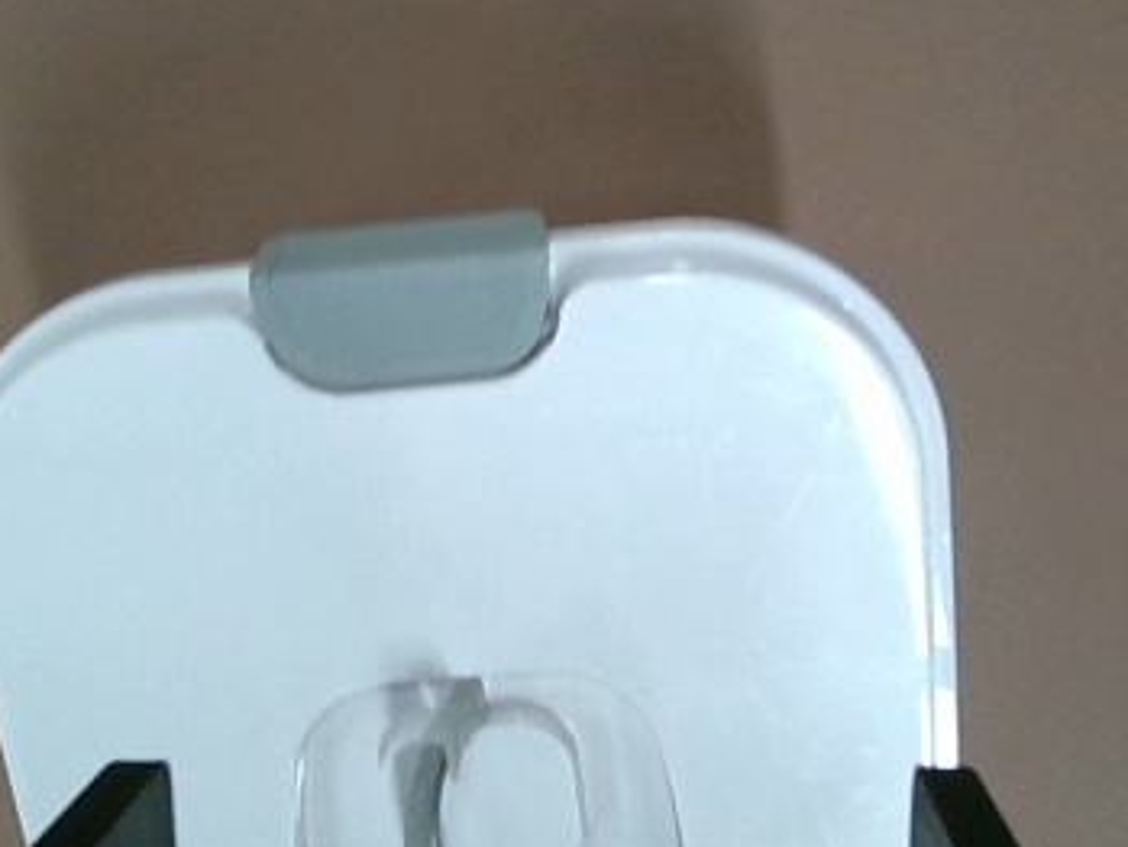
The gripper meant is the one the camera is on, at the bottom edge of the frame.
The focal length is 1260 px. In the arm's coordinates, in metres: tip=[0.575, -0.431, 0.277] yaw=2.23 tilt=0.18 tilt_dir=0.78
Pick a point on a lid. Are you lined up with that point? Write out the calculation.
Lid: pixel (499, 554)
Spot straight below the gripper: (564, 485)
Error right in the picture: about -0.016 m
Error up in the picture: about -0.018 m
Picture right, in the arm's axes = (cos(yaw), sin(yaw)) = (cos(2.23), sin(2.23)) = (-0.612, 0.790)
Picture up, in the arm's axes = (-sin(yaw), cos(yaw)) = (-0.790, -0.612)
Move = error right * picture right + error up * picture up = -0.016 * (-0.612, 0.790) + (-0.018) * (-0.790, -0.612) = (0.024, -0.002) m
Goal = tip + move = (0.575, -0.431) + (0.024, -0.002) = (0.599, -0.433) m
Length of the move = sqrt(0.024^2 + (-0.002)^2) = 0.024 m
Lined up (within 0.02 m)? 0.024 >= 0.02, so no
